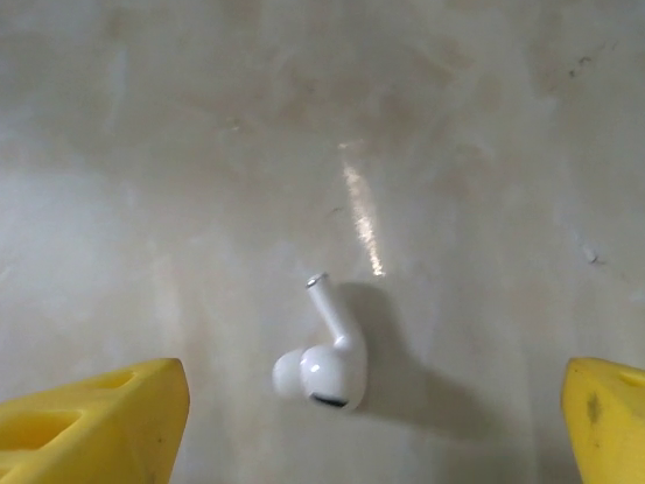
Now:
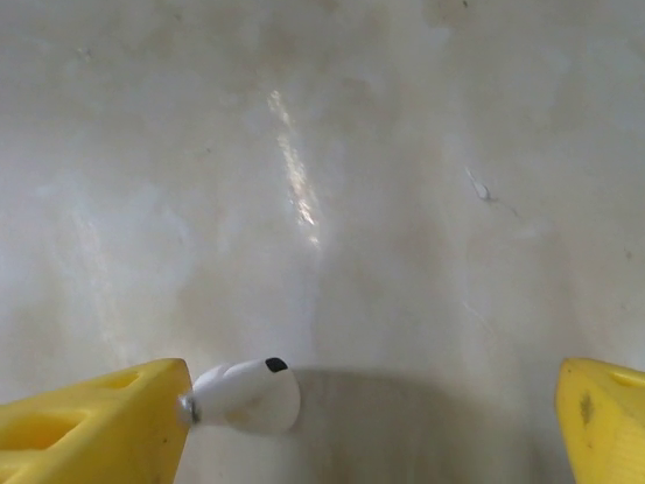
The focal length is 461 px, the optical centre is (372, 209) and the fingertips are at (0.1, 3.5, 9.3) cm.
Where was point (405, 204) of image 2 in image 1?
[514, 265]
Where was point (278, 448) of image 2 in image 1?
out of view
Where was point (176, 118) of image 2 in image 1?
[307, 180]
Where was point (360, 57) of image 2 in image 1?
[472, 126]
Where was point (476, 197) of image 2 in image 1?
[584, 260]
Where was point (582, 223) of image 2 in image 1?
out of view
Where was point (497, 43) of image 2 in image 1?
[603, 111]
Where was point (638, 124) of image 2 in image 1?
out of view
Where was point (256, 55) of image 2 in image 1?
[377, 124]
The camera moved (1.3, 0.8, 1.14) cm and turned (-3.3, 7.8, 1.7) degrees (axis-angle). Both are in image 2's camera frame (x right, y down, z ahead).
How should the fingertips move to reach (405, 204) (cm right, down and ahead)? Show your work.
Match in image 1: (514, 265)
Lens distortion: small
Without the rotation = (514, 265) rotated by (3.3, -7.8, -1.7) degrees = (448, 234)
Disparity in x = 448 − 405 = 43 px
Pixels from centre = 448 − 372 = 76 px
Depth = (focal length × move right − pixels from centre × move ahead) ÷ disparity = (461 × 1.3 − 76 × 1.14) ÷ 43 = (599.3 − 86.64) ÷ 43 = 512.66 ÷ 43 = 11.9 cm
Right of the camera = (x − centre x) × depth ÷ focal length = (405 − 372) × 11.9 ÷ 461 = 0.9 cm
Down from the camera = (y − centre y) × depth ÷ focal length = (204 − 209) × 11.9 ÷ 461 = -0.1 cm
Offset = (right, down, depth) − fingertips = (0.9, -0.1, 11.9) − (0.1, 3.5, 9.3) = (0.8, -3.6, 2.6) cm
Between the fingers? no
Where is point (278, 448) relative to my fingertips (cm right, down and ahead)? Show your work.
Match in image 1: out of view, so can't triangulate
Depth ≈ 10.4 cm
Right of the camera = (x − centre x) × depth ÷ focal length = (278 − 372) × 10.4 ÷ 461 = -2.1 cm
Down from the camera = (y − centre y) × depth ÷ focal length = (448 − 209) × 10.4 ÷ 461 = 5.4 cm
Offset = (right, down, depth) − fingertips = (-2.1, 5.4, 10.4) − (0.1, 3.5, 9.3) = (-2.2, 1.9, 1.1) cm
Between the fingers? no
